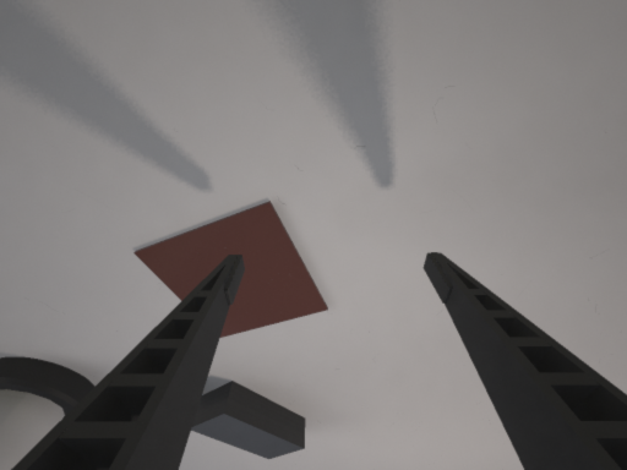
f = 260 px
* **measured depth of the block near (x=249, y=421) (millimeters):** 232
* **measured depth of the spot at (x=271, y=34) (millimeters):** 97
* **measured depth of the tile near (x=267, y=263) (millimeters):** 157
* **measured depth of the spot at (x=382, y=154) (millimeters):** 123
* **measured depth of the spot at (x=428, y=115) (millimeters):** 113
